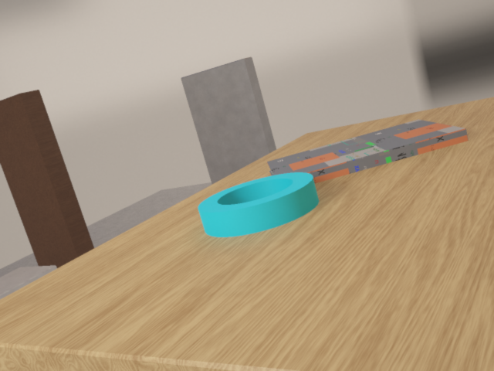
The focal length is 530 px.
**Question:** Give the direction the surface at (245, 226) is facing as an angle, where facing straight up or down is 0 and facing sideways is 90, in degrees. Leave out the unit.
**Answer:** 90

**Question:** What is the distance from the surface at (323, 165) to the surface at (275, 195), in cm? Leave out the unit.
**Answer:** 13.7

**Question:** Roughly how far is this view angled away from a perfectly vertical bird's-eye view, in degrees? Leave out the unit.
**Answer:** 79

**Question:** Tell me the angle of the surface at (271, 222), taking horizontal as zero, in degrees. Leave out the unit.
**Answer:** 90

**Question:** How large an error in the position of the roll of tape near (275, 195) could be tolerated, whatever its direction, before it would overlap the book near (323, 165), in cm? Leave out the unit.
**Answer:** 1.4

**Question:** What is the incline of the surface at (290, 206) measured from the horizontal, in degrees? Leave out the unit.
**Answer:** 90

